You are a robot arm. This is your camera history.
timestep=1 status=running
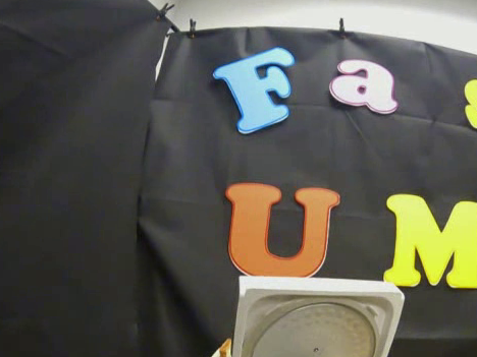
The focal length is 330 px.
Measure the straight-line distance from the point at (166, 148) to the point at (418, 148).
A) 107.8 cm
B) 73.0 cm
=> B) 73.0 cm
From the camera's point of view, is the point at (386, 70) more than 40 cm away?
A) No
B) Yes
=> B) Yes
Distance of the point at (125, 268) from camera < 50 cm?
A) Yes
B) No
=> B) No
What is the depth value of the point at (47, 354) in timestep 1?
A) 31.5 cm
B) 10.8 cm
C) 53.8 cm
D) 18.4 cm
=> C) 53.8 cm
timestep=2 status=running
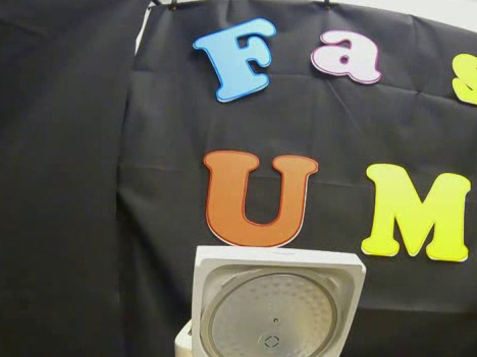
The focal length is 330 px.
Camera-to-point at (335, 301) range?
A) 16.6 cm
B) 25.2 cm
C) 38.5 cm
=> C) 38.5 cm
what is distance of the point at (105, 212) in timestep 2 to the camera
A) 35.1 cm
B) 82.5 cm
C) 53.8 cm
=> B) 82.5 cm
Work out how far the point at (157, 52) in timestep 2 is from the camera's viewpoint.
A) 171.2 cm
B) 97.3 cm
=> B) 97.3 cm
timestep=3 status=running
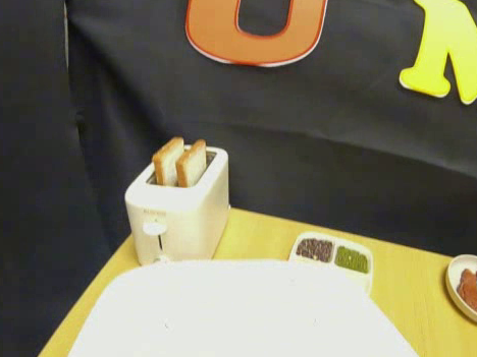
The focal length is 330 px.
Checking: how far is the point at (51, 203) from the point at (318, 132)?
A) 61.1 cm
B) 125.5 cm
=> A) 61.1 cm
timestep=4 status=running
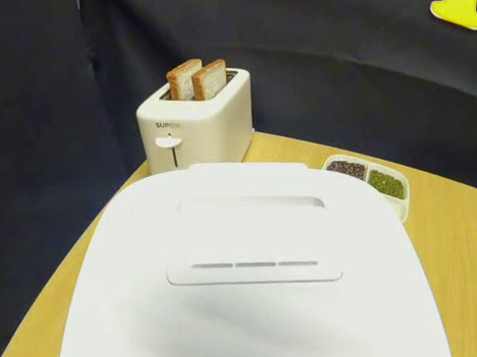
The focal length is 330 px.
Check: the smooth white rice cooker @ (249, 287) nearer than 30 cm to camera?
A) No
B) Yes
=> B) Yes
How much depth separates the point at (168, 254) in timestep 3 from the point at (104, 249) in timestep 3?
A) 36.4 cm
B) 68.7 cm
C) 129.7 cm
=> A) 36.4 cm
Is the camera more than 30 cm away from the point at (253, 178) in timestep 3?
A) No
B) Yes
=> B) Yes
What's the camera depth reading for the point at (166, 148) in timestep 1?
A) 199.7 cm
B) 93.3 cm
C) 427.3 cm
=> B) 93.3 cm
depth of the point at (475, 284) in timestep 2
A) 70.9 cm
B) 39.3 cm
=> A) 70.9 cm
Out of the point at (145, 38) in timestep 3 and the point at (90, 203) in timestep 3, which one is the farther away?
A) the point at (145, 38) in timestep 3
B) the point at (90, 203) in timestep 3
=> B) the point at (90, 203) in timestep 3
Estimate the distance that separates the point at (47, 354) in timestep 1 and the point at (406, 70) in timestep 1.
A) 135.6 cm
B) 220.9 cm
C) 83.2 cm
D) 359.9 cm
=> A) 135.6 cm
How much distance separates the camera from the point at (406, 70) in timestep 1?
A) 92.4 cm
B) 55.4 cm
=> A) 92.4 cm
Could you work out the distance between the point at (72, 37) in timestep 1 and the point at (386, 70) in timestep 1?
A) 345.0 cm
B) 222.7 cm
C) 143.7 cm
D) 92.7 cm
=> D) 92.7 cm
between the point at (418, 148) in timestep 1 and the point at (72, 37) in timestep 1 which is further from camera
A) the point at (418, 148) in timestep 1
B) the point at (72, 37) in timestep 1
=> A) the point at (418, 148) in timestep 1
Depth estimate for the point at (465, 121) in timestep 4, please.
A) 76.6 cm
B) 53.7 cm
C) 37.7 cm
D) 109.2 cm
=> B) 53.7 cm
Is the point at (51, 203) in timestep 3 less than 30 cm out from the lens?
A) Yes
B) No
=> B) No
